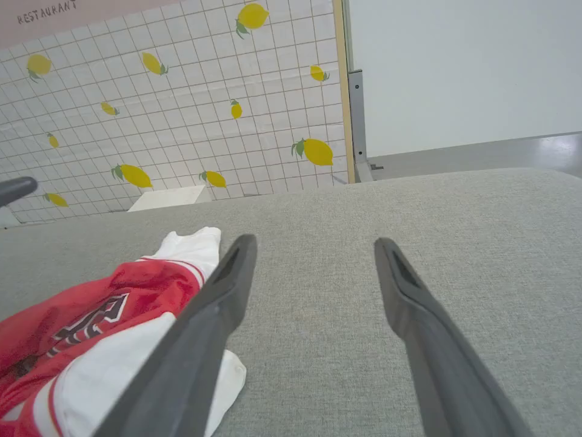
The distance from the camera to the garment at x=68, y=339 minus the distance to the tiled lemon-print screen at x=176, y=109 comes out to -63.9 cm.
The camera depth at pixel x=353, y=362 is 19.7 cm.
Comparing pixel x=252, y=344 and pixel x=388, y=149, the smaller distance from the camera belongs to pixel x=252, y=344.
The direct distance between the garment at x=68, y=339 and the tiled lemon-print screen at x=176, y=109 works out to 76.6 cm.
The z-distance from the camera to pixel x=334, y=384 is 18.8 cm.
